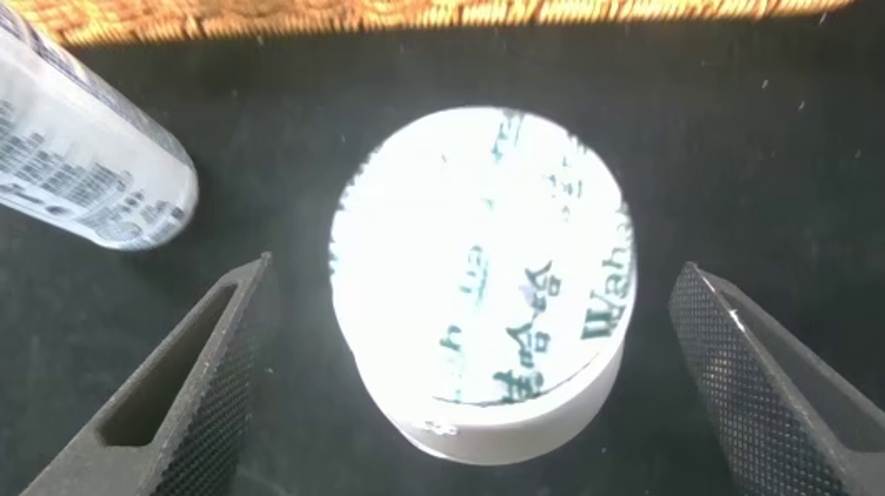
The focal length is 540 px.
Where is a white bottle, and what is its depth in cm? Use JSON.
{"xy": [25, 132], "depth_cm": 13.9}
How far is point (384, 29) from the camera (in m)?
0.219
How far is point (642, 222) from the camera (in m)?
0.193
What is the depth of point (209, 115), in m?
0.220
